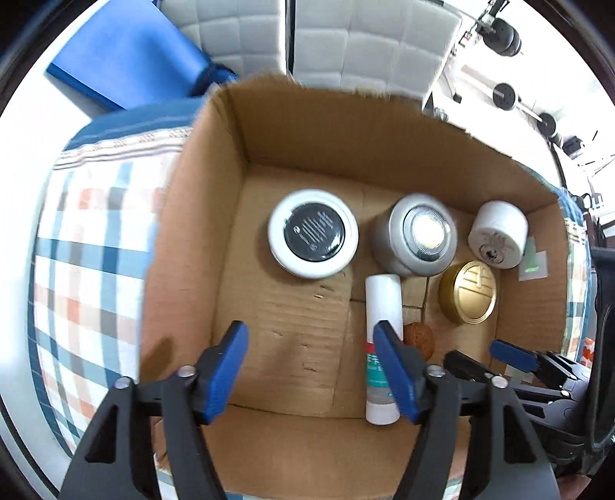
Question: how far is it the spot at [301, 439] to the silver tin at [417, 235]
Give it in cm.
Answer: 18.0

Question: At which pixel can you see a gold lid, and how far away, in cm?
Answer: [469, 298], 18.0 cm

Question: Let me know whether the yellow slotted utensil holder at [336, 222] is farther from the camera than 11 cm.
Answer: not in the image

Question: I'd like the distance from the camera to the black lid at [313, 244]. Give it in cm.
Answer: 17.6

